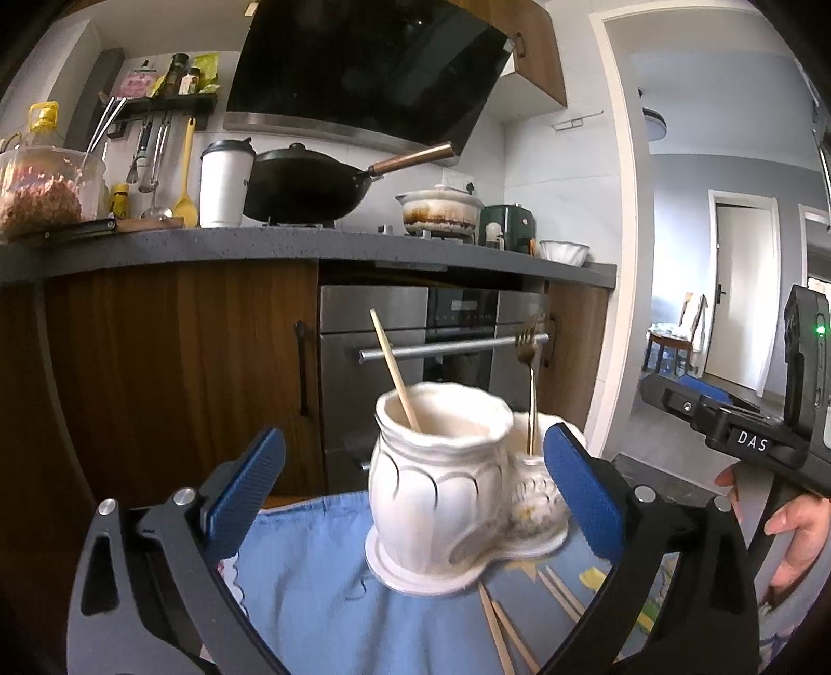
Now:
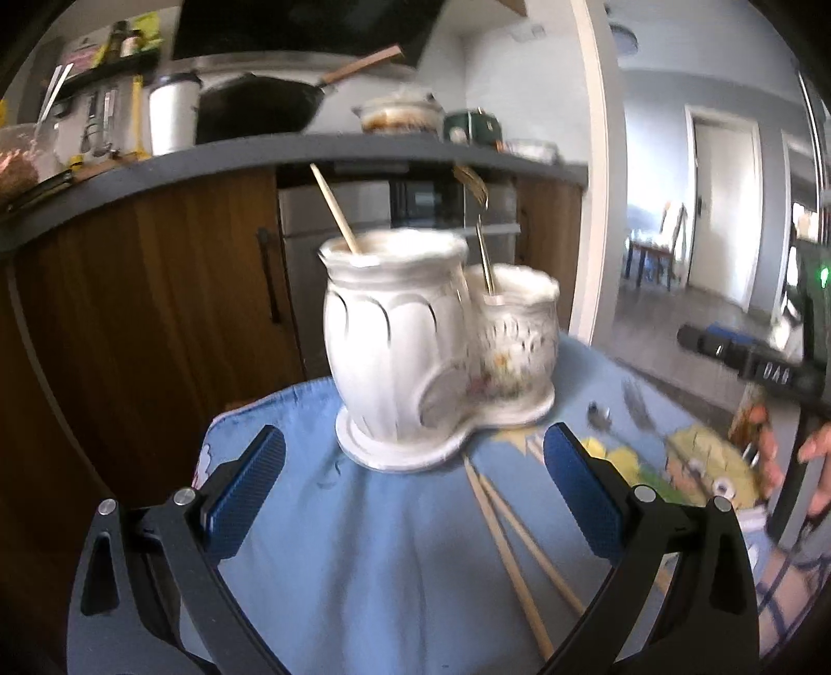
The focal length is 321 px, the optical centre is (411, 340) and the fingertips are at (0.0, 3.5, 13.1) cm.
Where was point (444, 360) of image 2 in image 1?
[480, 521]
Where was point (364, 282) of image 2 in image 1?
[419, 457]
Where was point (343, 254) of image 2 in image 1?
[401, 427]
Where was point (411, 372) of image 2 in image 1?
[449, 530]
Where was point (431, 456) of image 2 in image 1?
[452, 584]
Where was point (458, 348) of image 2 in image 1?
[493, 512]
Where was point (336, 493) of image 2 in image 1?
[362, 608]
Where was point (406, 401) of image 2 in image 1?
[440, 550]
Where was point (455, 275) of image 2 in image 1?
[500, 451]
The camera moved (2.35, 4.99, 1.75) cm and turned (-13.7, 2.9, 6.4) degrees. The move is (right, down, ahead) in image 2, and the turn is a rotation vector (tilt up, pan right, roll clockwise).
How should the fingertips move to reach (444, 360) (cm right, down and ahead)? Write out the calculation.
Same point in image 1: (480, 521)
Lens distortion: too large to triangulate
Depth by eye ~ 17.1 cm
Right of the camera = (x - centre x) * depth / focal length = (444 - 411) * 17.1 / 321 = 1.8 cm
Down from the camera = (y - centre y) * depth / focal length = (360 - 340) * 17.1 / 321 = 1.1 cm
From the fingertips = (right, down, depth) - fingertips = (1.8, 1.1, 17.1) - (0.0, 3.5, 13.1) = (1.8, -2.4, 4.0) cm
Would closing now pinch that exact spot? no
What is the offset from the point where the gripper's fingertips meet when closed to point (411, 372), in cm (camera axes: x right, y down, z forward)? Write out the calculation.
Same point in image 1: (449, 530)
Lens distortion: too large to triangulate
Depth by eye ~ 16.6 cm
Right of the camera = (x - centre x) * depth / focal length = (411 - 411) * 16.6 / 321 = 0.0 cm
Down from the camera = (y - centre y) * depth / focal length = (372 - 340) * 16.6 / 321 = 1.7 cm
From the fingertips = (right, down, depth) - fingertips = (0.0, 1.7, 16.6) - (0.0, 3.5, 13.1) = (0.0, -1.8, 3.5) cm
Would closing now pinch that exact spot? no
